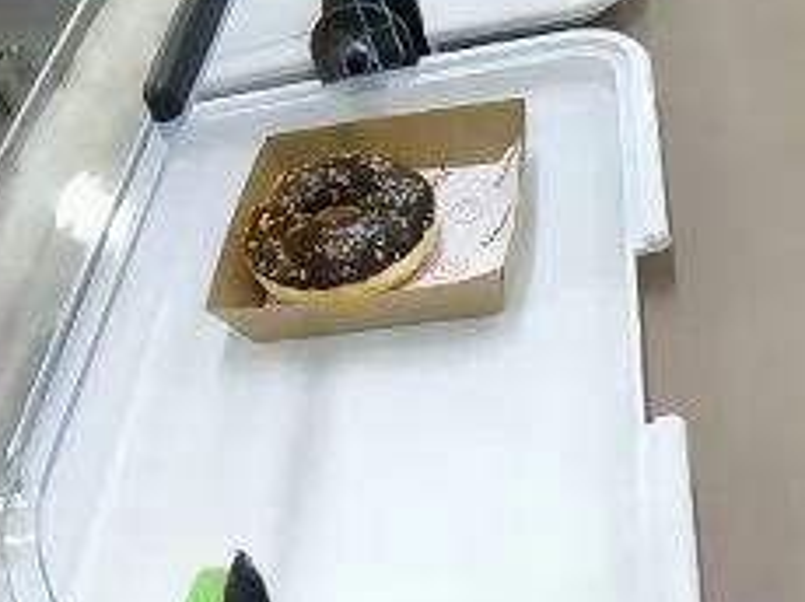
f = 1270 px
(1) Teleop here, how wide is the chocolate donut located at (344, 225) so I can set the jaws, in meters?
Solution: 0.094 m wide.
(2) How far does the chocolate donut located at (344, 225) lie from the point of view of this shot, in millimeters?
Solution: Estimated at 588 mm.
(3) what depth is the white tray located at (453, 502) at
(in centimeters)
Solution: Approximately 48.3 cm.
